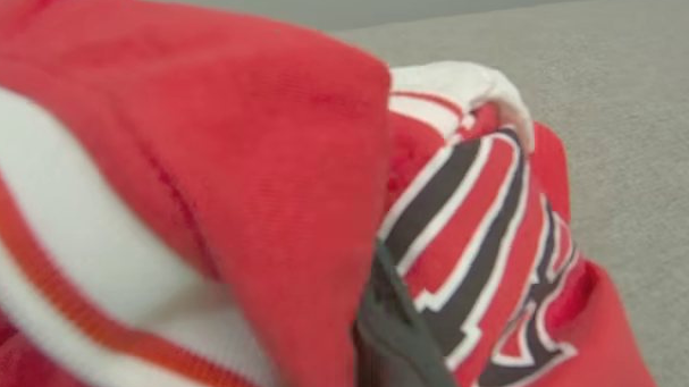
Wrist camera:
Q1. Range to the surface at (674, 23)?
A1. 40.8 centimeters.

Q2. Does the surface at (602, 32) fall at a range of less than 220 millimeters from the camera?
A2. No.

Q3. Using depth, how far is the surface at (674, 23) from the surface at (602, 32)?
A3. 7.5 centimeters.

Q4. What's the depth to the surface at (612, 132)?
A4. 27.9 centimeters.

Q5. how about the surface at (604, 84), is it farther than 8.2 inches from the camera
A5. Yes.

